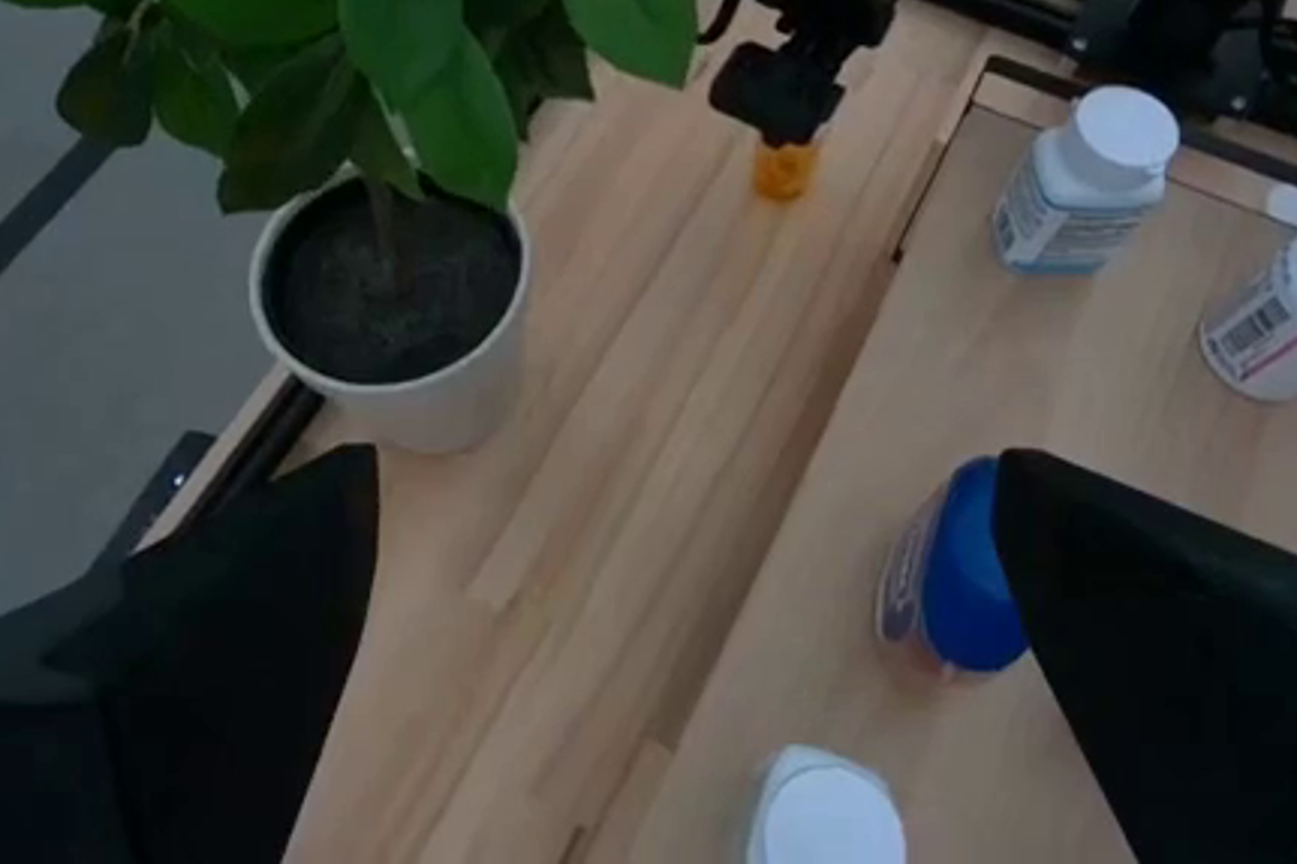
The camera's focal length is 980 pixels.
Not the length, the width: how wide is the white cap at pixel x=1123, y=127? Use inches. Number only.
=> 1.5
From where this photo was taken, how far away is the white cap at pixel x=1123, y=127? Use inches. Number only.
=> 14.7
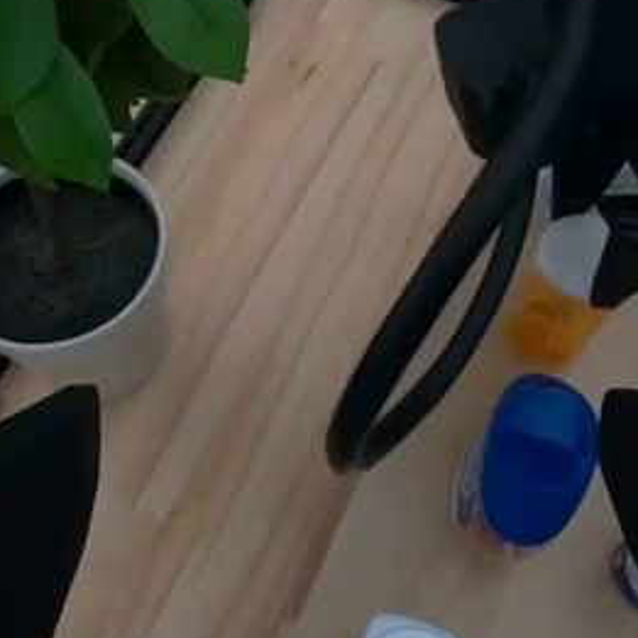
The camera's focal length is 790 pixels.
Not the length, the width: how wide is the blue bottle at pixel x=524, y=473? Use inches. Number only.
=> 1.7
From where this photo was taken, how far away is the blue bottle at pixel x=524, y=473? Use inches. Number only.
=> 11.6
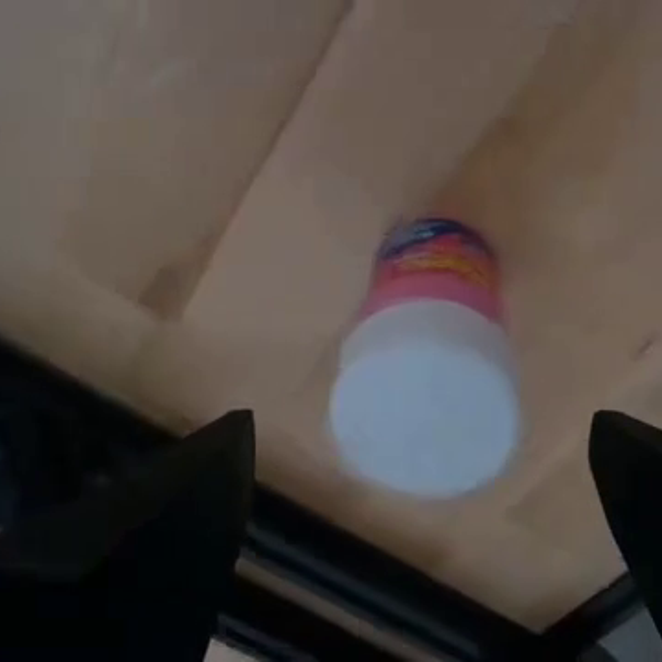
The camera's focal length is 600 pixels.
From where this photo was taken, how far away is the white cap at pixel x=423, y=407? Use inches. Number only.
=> 4.7
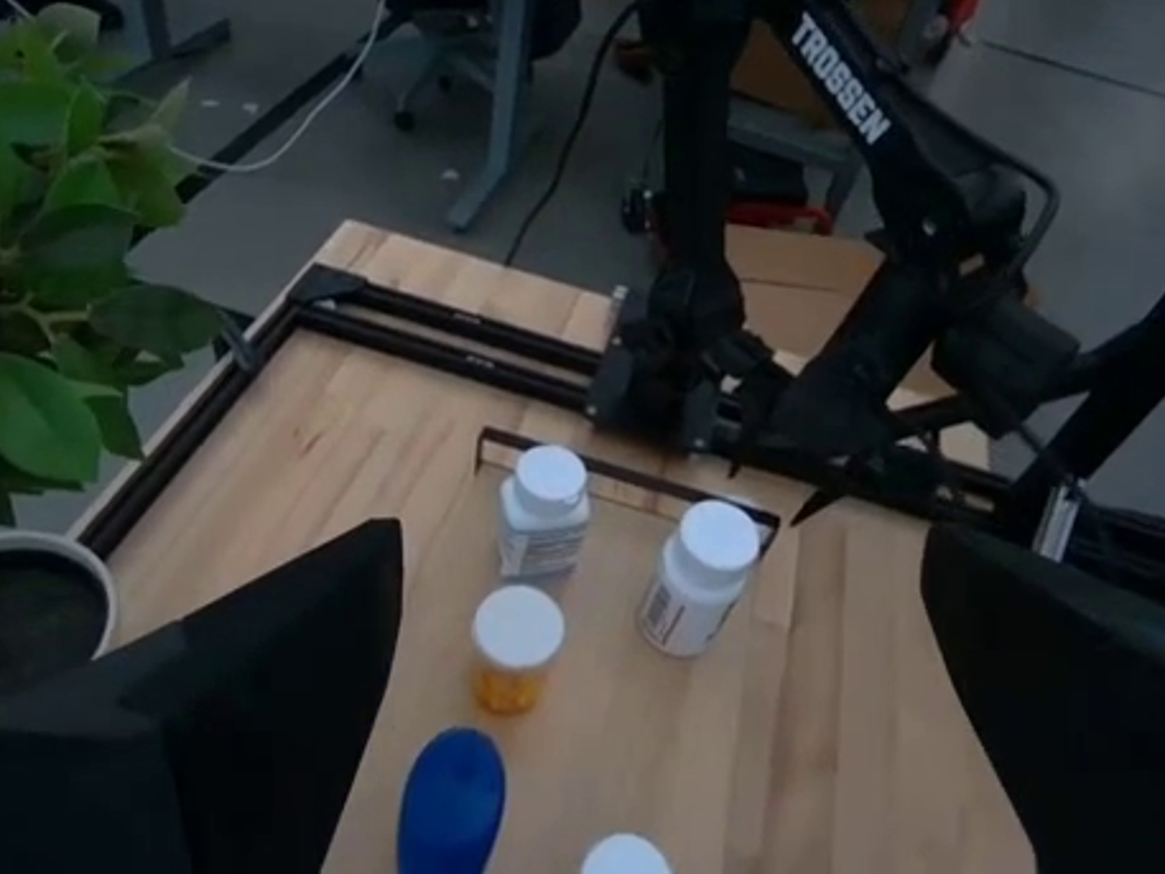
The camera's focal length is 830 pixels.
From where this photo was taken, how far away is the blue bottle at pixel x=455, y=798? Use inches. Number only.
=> 12.8
